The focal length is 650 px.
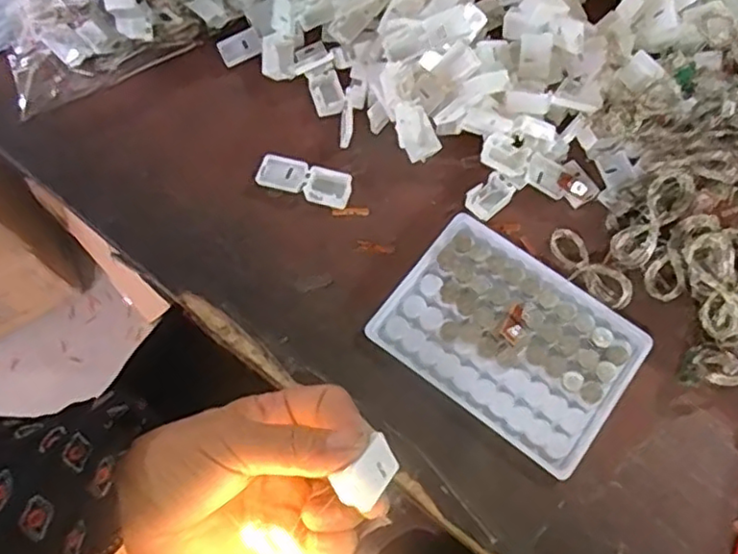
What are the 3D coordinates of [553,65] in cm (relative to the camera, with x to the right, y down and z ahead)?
(11.5, -13.2, 40.5)

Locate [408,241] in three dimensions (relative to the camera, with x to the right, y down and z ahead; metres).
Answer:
(0.024, -0.021, 0.384)

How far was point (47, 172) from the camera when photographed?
407mm

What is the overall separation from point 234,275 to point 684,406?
25.8 cm

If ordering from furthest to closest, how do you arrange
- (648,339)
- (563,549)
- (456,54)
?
(456,54), (648,339), (563,549)

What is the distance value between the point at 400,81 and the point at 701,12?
0.20m

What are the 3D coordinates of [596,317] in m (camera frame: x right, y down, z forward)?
(0.127, 0.023, 0.361)

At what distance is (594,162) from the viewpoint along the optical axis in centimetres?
39.8

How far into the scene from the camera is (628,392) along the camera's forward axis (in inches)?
13.53

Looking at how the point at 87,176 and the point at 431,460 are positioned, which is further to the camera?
the point at 87,176

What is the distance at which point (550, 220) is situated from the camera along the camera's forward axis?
15.23 inches

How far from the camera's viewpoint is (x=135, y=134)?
41.3 cm

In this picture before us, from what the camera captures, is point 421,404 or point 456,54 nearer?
point 421,404

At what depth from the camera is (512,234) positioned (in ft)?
1.26

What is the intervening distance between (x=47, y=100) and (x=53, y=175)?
5.5 cm

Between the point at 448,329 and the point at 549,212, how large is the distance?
10.0 centimetres

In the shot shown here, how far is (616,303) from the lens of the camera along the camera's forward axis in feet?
1.19

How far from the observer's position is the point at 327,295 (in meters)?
0.37

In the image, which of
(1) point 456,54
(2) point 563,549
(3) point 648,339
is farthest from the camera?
(1) point 456,54

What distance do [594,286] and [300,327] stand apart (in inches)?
6.59

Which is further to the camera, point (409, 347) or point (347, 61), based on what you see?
point (347, 61)

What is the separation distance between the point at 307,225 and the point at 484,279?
11.0 cm

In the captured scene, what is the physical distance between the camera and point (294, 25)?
42.1 centimetres
